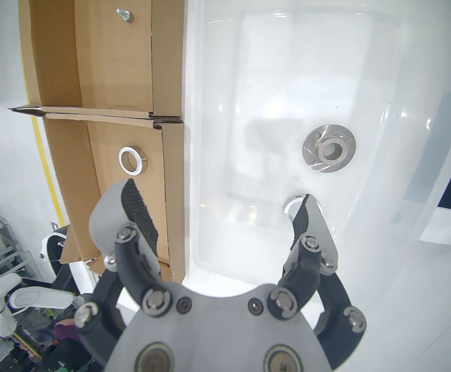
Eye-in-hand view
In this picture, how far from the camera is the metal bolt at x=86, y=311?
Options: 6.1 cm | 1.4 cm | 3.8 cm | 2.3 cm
6.1 cm

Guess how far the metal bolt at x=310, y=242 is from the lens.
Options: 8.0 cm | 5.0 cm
8.0 cm

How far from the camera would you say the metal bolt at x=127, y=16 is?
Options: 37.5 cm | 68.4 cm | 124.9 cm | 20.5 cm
20.5 cm

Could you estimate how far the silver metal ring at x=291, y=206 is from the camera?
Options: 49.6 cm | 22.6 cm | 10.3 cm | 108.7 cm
22.6 cm

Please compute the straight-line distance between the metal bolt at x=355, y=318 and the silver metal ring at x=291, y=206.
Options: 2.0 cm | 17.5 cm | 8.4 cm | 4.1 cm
17.5 cm

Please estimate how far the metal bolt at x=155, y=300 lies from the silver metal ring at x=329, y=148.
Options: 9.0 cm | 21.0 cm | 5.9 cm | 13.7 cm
21.0 cm

